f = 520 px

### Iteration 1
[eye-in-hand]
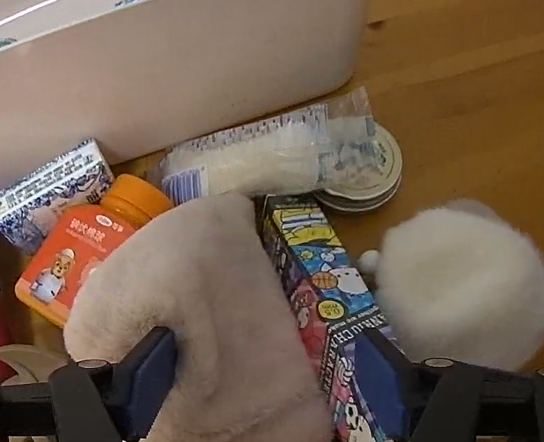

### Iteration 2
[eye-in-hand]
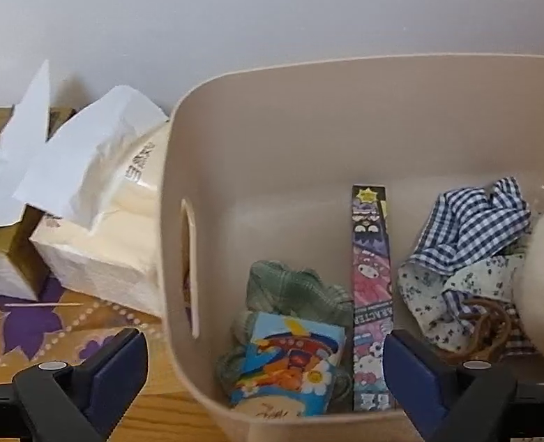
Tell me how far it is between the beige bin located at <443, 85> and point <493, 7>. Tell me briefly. It comes to 15.0 centimeters.
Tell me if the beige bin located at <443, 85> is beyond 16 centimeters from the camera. yes
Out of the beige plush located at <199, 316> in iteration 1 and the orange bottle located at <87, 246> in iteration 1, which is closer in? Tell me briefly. the beige plush
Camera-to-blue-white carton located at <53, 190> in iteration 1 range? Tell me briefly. Maybe 23.0 centimeters.
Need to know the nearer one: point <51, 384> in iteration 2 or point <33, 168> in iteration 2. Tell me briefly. That's point <51, 384> in iteration 2.
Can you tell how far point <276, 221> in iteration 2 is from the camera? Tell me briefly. About 35.6 centimeters from the camera.
